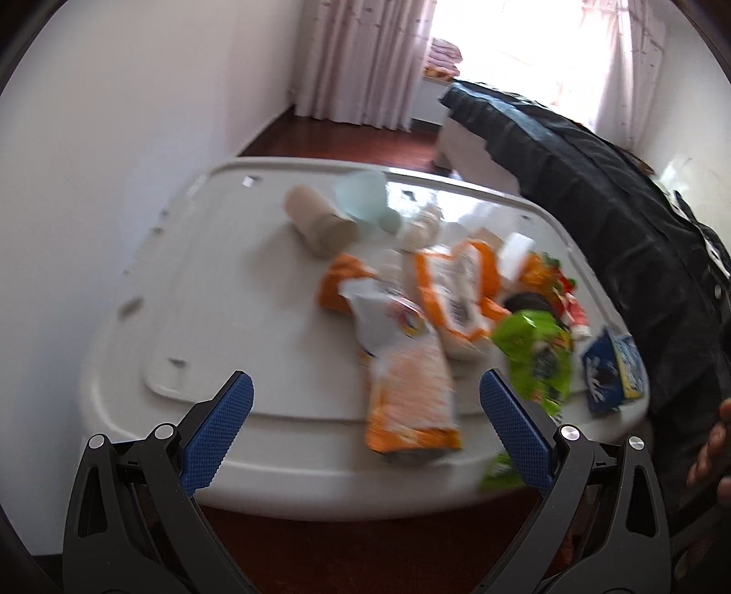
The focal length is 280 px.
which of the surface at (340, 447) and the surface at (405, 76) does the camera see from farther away the surface at (405, 76)
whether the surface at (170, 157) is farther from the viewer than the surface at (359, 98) no
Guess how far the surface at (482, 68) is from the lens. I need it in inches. 63.3 inches
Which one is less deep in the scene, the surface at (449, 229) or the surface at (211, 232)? the surface at (211, 232)
